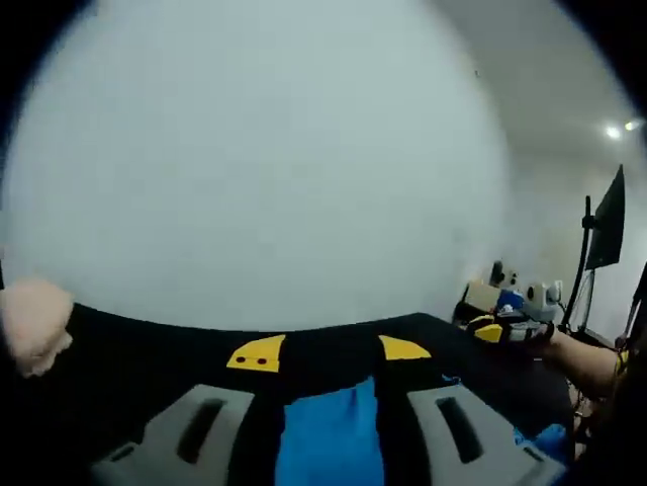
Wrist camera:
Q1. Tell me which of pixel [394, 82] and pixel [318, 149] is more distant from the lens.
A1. Pixel [394, 82].

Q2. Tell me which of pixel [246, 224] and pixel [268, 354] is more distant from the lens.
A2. Pixel [246, 224].

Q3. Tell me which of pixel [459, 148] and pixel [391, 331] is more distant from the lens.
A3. Pixel [459, 148].

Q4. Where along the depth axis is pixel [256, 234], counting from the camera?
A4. 34 cm.

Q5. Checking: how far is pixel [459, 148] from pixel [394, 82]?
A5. 45 cm.

